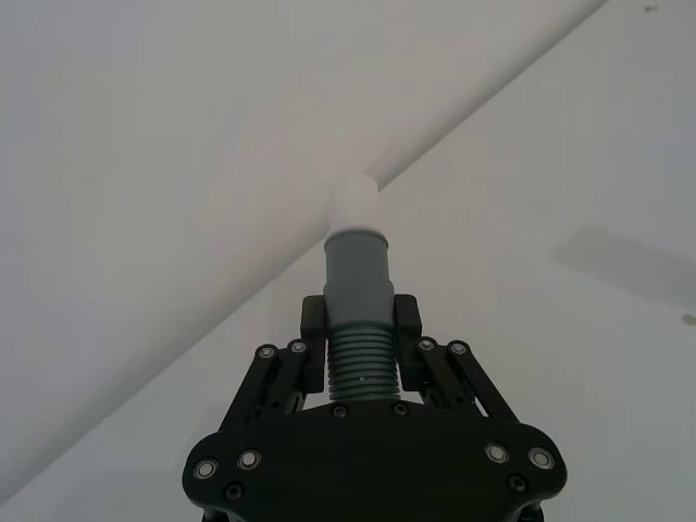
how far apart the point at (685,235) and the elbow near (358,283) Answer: The actual distance between the point at (685,235) and the elbow near (358,283) is close to 18.4cm.
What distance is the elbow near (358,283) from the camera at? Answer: Relative to the camera, the elbow near (358,283) sits at a depth of 14.9cm.
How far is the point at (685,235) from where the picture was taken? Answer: The estimated depth of the point at (685,235) from the camera is 21.7cm.
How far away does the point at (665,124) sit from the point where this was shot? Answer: In this image, the depth of the point at (665,124) is roughly 27.2cm.
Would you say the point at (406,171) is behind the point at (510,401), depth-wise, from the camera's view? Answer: Yes.
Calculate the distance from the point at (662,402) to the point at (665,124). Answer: The Euclidean distance from the point at (662,402) to the point at (665,124) measures 19.6cm.
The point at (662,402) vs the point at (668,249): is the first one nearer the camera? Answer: Yes.
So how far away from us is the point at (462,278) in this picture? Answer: In this image, the depth of the point at (462,278) is roughly 21.2cm.
